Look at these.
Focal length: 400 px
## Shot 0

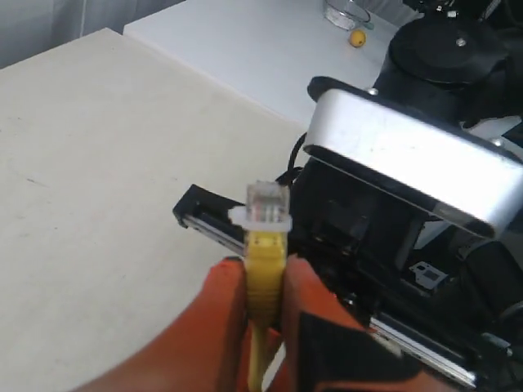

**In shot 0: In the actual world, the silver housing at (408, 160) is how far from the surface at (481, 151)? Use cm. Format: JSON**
{"result_cm": 2.9}

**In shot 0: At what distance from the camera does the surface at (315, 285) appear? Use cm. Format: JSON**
{"result_cm": 9.6}

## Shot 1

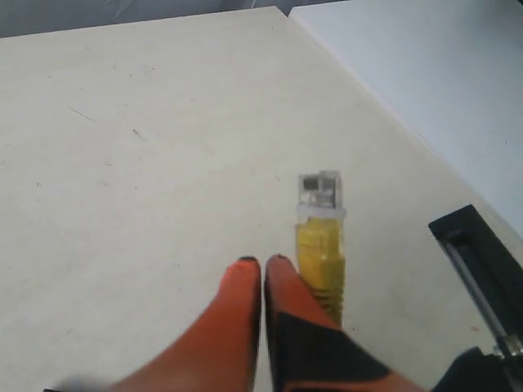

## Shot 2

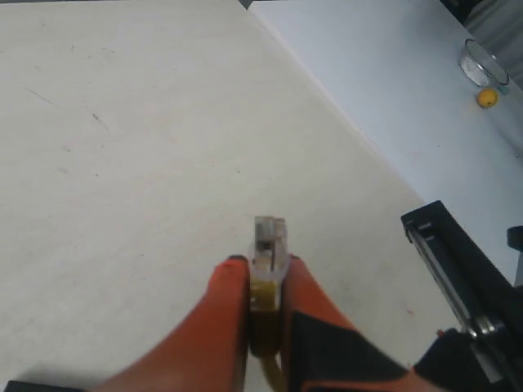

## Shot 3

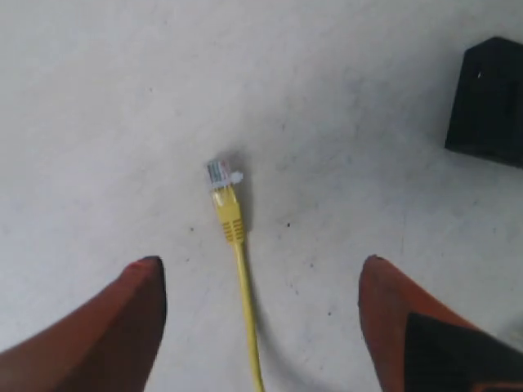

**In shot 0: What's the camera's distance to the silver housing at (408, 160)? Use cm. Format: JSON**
{"result_cm": 17.7}

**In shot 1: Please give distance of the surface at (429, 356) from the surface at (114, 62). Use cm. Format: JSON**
{"result_cm": 53.1}

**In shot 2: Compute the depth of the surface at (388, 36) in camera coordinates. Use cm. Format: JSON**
{"result_cm": 100.5}

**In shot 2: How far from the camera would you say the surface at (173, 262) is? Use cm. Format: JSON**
{"result_cm": 41.2}

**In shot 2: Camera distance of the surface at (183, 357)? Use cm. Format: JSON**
{"result_cm": 6.8}

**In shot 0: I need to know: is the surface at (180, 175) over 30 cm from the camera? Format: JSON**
{"result": true}

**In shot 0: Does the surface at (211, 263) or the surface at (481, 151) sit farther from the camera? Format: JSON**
{"result": "surface at (211, 263)"}

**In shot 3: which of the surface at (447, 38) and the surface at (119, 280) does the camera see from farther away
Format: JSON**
{"result": "surface at (447, 38)"}

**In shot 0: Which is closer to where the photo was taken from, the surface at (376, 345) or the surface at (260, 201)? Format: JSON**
{"result": "surface at (376, 345)"}

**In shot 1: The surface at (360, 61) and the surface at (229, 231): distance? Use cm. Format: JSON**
{"result_cm": 49.8}

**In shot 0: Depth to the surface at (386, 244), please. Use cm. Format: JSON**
{"result_cm": 21.1}

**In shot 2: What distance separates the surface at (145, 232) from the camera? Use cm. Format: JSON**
{"result_cm": 41.4}

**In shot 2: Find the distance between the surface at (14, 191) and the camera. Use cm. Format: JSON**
{"result_cm": 36.9}

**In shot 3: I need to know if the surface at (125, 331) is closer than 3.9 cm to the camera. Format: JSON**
{"result": false}

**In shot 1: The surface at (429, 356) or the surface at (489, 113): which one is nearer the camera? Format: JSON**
{"result": "surface at (429, 356)"}

